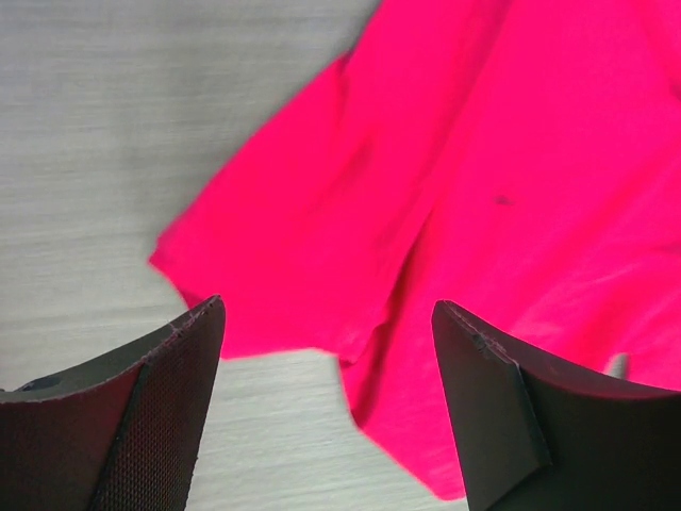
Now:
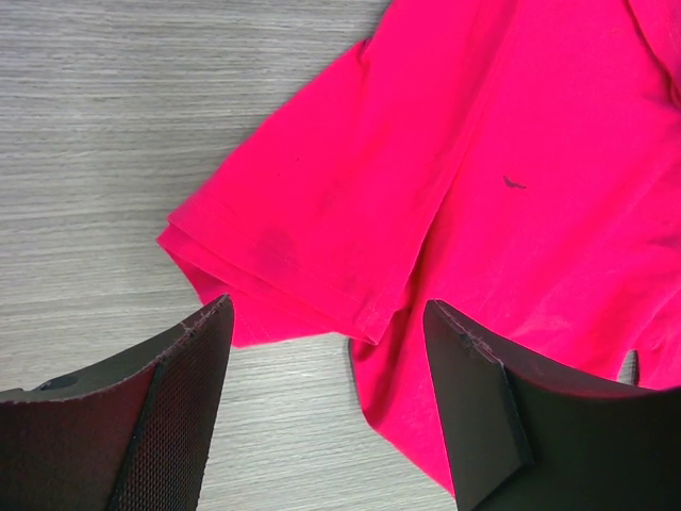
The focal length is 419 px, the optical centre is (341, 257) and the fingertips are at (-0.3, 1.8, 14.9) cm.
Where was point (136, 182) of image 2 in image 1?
[127, 207]
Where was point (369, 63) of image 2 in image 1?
[350, 82]
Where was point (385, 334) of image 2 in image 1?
[367, 347]
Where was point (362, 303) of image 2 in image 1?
[342, 319]
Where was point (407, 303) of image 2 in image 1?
[387, 319]
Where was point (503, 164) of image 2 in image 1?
[491, 180]
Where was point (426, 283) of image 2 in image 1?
[407, 300]
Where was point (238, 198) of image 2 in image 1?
[222, 220]
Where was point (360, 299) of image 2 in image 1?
[339, 316]
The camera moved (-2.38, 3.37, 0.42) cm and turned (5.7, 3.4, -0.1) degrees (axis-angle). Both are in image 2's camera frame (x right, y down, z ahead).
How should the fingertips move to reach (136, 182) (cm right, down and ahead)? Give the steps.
In image 1: (127, 207)
Lens distortion: small
Without the rotation = (127, 207) rotated by (-5.7, -3.4, 0.1) degrees = (96, 248)
Shift in y = 248 − 182 = 66 px
Pixels from centre = 248 − 257 = -9 px
Depth = (focal length × move down − pixels from centre × move ahead) / shift = (419 × 3.37 − (-9) × 0.42) / 66 = (1412.03 − (-3.78)) / 66 = 1415.81 / 66 = 21.5 cm
Right of the camera = (x − centre x) × depth / focal length = (136 − 341) × 21.5 / 419 = -10.5 cm
Down from the camera = (y − centre y) × depth / focal length = (182 − 257) × 21.5 / 419 = -3.8 cm
From the fingertips = (right, down, depth) − fingertips = (-10.5, -3.8, 21.5) − (-0.3, 1.8, 14.9) = (-10.2, -5.6, 6.6) cm
Between the fingers? no
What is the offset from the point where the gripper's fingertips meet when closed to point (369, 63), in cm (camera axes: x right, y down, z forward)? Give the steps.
In image 1: (350, 82)
Lens distortion: small
Without the rotation = (350, 82) rotated by (-5.7, -3.4, 0.1) degrees = (325, 129)
Shift in y = 129 − 63 = 66 px
Pixels from centre = 129 − 257 = -128 px
Depth = (focal length × move down − pixels from centre × move ahead) / shift = (419 × 3.37 − (-128) × 0.42) / 66 = (1412.03 − (-53.76)) / 66 = 1465.79 / 66 = 22.2 cm
Right of the camera = (x − centre x) × depth / focal length = (369 − 341) × 22.2 / 419 = 1.5 cm
Down from the camera = (y − centre y) × depth / focal length = (63 − 257) × 22.2 / 419 = -10.3 cm
From the fingertips = (right, down, depth) − fingertips = (1.5, -10.3, 22.2) − (-0.3, 1.8, 14.9) = (1.8, -12.1, 7.3) cm
Between the fingers? no
